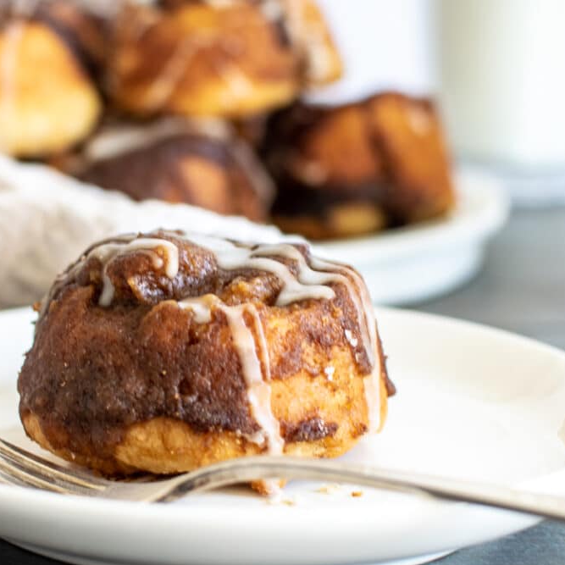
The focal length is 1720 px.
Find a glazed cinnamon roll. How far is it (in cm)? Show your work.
Position in the image: (202, 357)
Endpoints: (23, 367), (379, 349)
Size in the image = √((379 - 23)² + (367 - 349)²) = 356 px
Real size ≈ 7.3 cm
Depth = focal length × real size / size in the image = 1720 × 7.3 / 356 = 35.3 cm
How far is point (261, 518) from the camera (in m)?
0.30
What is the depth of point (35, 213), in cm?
49.0
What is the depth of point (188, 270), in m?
0.36
